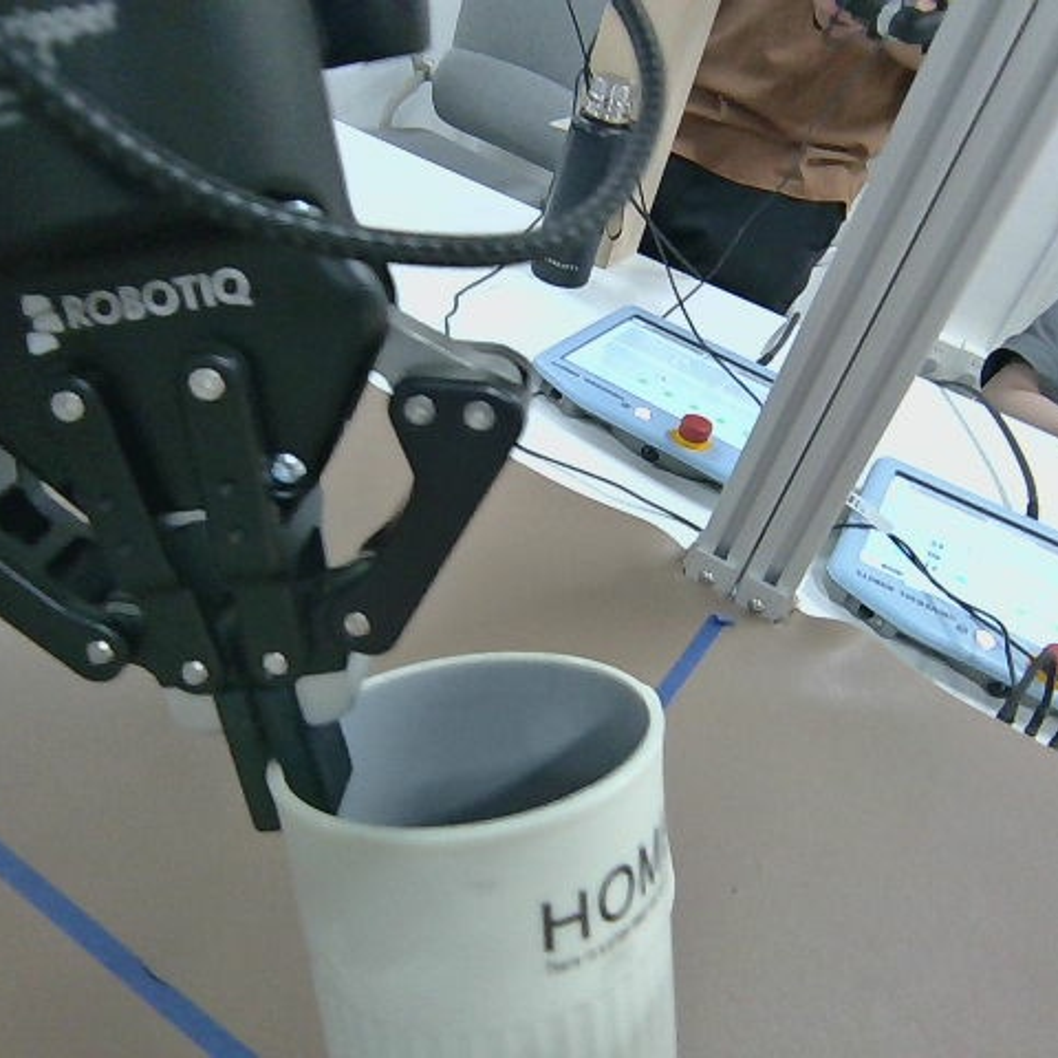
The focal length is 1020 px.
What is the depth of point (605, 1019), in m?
0.19
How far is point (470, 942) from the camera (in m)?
0.18
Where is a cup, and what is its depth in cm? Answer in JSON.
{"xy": [486, 882], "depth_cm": 17.7}
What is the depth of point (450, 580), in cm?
57.7
